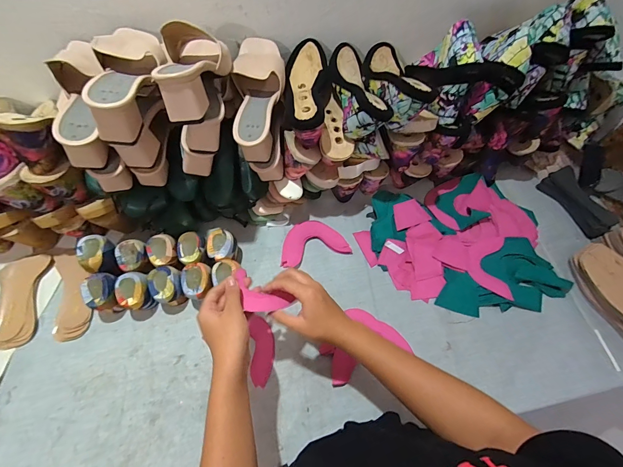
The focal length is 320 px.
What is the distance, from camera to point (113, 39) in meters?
0.487

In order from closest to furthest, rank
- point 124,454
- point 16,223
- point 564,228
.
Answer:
1. point 124,454
2. point 16,223
3. point 564,228

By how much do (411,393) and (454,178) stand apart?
0.510 m

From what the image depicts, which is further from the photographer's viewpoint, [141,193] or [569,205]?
[569,205]

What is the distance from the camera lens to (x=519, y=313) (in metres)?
0.591

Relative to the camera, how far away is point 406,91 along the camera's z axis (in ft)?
1.574

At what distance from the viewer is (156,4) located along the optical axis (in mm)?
504

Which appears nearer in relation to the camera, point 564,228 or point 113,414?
point 113,414

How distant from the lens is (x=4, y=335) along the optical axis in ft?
1.761

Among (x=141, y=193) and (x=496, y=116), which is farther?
(x=496, y=116)

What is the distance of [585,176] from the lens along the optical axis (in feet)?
2.322

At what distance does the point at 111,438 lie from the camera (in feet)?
1.584

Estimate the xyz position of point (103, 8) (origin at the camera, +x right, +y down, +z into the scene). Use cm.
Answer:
(-32.1, -34.7, 49.4)

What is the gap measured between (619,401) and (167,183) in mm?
1100

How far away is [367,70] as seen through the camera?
0.593 meters

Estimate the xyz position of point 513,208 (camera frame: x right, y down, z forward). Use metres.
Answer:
(0.434, -0.053, 0.688)

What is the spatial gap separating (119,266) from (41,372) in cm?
20.2

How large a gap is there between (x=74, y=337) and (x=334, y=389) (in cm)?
45.3

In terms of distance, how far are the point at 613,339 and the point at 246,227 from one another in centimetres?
71.2

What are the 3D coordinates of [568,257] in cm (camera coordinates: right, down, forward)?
(51.7, 4.8, 64.4)

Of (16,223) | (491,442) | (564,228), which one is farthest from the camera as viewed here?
(564,228)

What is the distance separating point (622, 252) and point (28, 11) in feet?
3.582

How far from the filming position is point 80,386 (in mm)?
515
